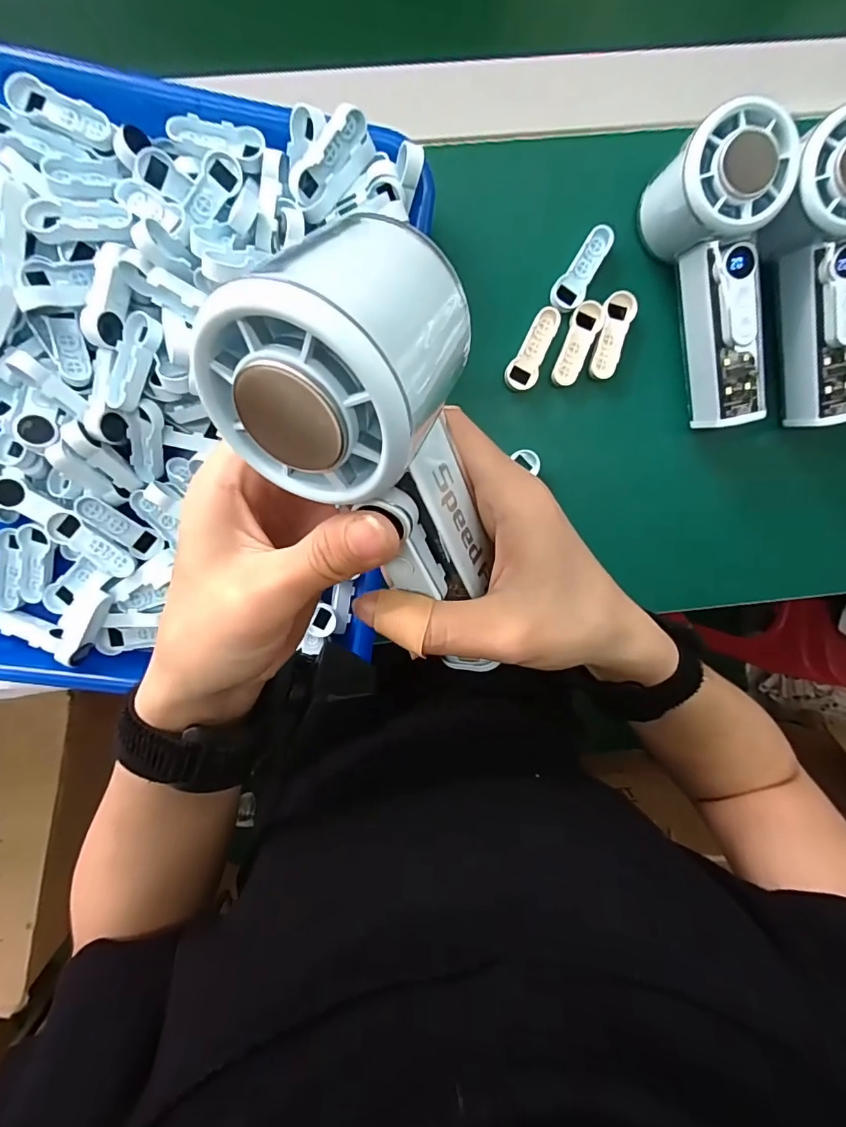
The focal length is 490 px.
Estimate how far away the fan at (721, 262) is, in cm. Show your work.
Edges: (736, 97), (692, 429)
Physical size ~ 18.7 cm
Apparent size = sqrt((736 - 692)**2 + (429 - 97)**2) = 335 px
Distance from the camera = focal length * physical size / apparent size = 490 * 18.7 / 335 = 27.4 cm
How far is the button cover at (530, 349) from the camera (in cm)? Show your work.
Edges: (557, 308), (511, 389)
Physical size ~ 5.8 cm
Apparent size = sqrt((557 - 511)**2 + (389 - 308)**2) = 93 px
Distance from the camera = focal length * physical size / apparent size = 490 * 5.8 / 93 = 30.6 cm
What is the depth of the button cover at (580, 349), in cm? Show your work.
Edges: (596, 301), (556, 385)
Physical size ~ 5.8 cm
Apparent size = sqrt((596 - 556)**2 + (385 - 301)**2) = 93 px
Distance from the camera = focal length * physical size / apparent size = 490 * 5.8 / 93 = 30.6 cm
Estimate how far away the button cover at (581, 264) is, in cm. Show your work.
Edges: (611, 227), (558, 310)
Physical size ~ 5.9 cm
Apparent size = sqrt((611 - 558)**2 + (310 - 227)**2) = 98 px
Distance from the camera = focal length * physical size / apparent size = 490 * 5.9 / 98 = 29.5 cm
